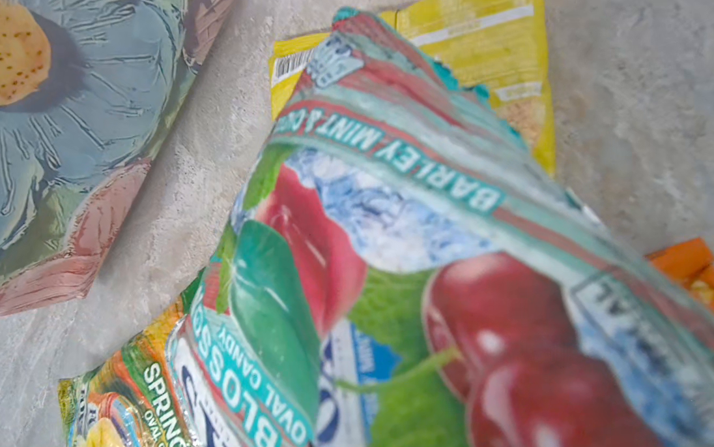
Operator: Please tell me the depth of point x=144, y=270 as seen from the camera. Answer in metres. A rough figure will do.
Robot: 0.27
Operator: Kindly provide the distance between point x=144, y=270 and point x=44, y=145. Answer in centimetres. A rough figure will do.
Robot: 10
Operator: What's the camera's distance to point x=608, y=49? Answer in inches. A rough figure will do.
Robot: 7
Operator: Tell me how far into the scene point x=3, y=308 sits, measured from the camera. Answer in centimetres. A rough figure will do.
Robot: 22
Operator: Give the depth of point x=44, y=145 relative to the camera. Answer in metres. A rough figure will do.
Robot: 0.19
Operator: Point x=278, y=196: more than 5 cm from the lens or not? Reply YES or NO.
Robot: YES
